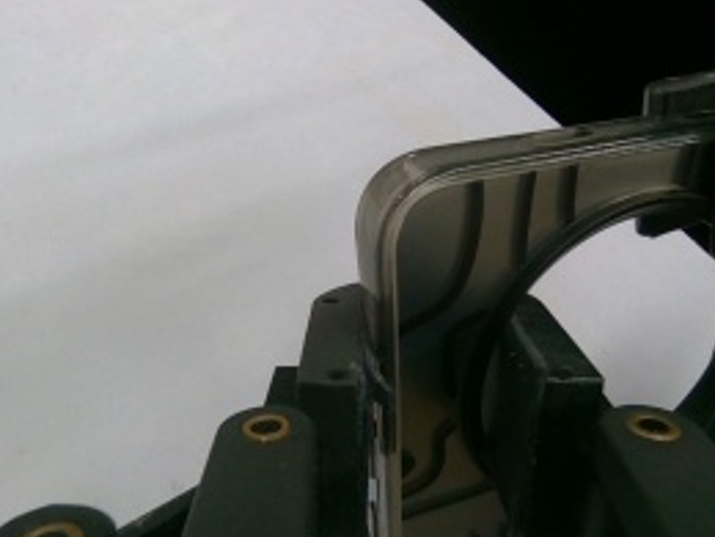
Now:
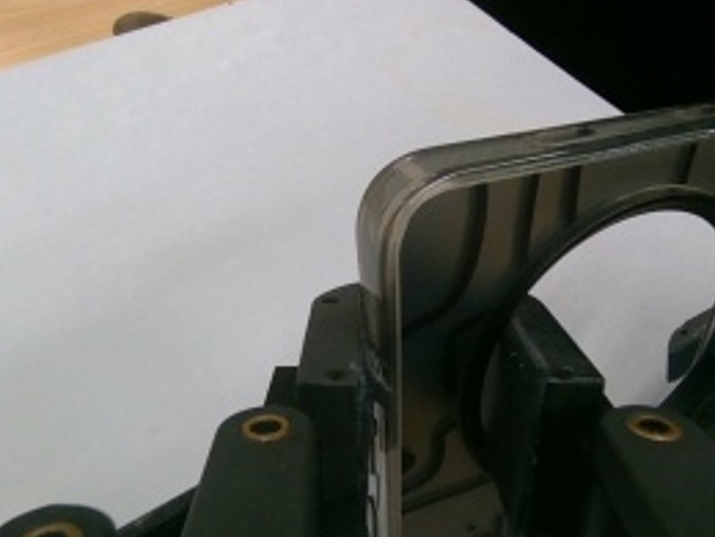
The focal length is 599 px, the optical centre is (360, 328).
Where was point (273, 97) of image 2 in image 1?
[221, 82]
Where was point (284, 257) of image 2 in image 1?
[213, 255]
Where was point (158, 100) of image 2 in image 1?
[85, 66]
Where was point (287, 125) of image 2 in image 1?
[233, 112]
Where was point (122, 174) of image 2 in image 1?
[28, 141]
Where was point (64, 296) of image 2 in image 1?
out of view
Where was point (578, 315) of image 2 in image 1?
hidden
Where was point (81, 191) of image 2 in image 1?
out of view
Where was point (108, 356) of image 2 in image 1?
out of view
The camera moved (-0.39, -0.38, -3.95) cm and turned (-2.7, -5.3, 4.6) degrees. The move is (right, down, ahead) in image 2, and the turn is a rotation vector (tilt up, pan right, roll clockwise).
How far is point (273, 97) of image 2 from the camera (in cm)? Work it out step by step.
In image 1: (221, 82)
Lens distortion: small
With the camera's turn undone = (221, 82) rotated by (2.7, 5.3, -4.6) degrees = (256, 63)
Shift in y = 63 − 97 = -34 px
Pixels from centre = 63 − 328 = -265 px
Depth = (focal length × move down − pixels from centre × move ahead) / shift = (599 × (-0.38) − (-265) × (-3.95)) / (-34) = (-227.62 − 1046.75) / (-34) = -1274.37 / (-34) = 37.5 cm
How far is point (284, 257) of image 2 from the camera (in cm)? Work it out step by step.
In image 1: (213, 255)
Lens distortion: small
With the camera's turn undone = (213, 255) rotated by (2.7, 5.3, -4.6) degrees = (263, 238)
Shift in x = 263 − 284 = -21 px
Pixels from centre = 263 − 360 = -97 px
Depth = (focal length × move right − pixels from centre × move ahead) / shift = (599 × (-0.39) − (-97) × (-3.95)) / (-21) = (-233.61 − 383.15) / (-21) = -616.76 / (-21) = 29.4 cm
